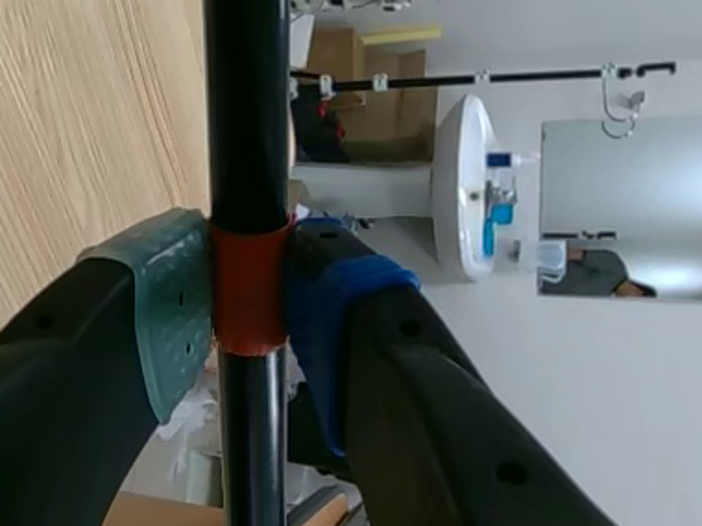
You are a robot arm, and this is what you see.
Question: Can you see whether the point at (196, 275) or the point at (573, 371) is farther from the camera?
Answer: the point at (573, 371)

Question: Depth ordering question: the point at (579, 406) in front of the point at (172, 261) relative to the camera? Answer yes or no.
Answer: no

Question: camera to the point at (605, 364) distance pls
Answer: 231 centimeters

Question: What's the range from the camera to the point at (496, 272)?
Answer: 244 centimeters

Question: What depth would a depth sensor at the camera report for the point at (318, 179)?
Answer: 238 centimeters

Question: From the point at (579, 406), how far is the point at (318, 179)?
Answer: 109 centimeters

